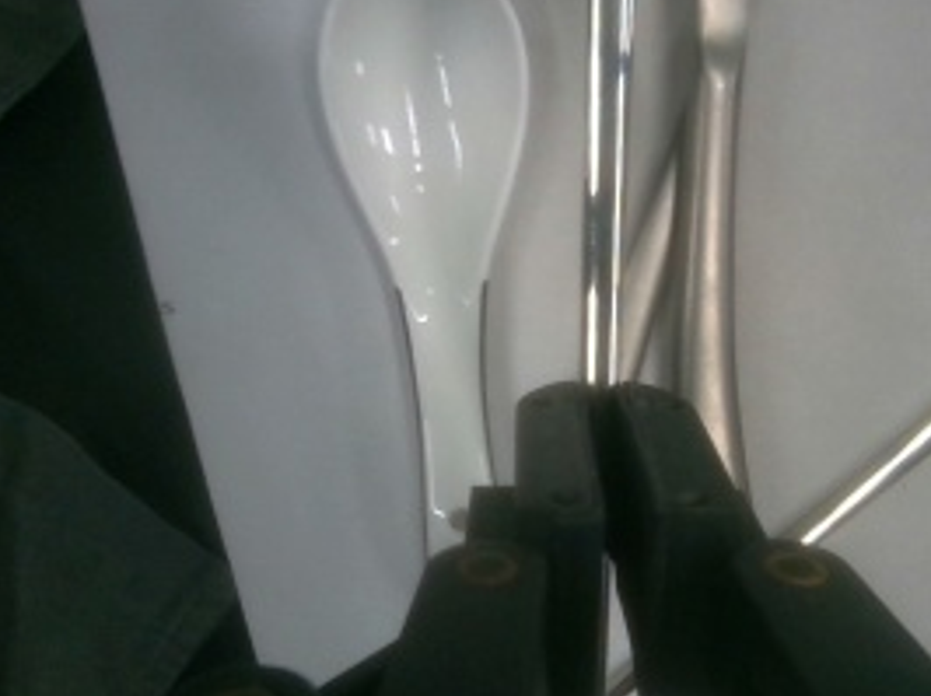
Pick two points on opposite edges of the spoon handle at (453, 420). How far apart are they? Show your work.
True span ≈ 1.3 cm
Edge pixels: (421, 424), (484, 417)
Span in pixels = √((484 − 421)² + (424 − 417)²) = 63 px
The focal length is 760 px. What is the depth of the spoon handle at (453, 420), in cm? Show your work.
Depth = focal length × true span / span in pixels = 760 × 1.3 / 63 = 15.7 cm
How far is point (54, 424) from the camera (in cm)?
21.9
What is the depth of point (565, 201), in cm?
17.3
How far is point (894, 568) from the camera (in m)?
0.178
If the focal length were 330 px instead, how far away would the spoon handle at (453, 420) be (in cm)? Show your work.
Depth = focal length × true span / span in pixels = 330 × 1.3 / 63 = 6.8 cm
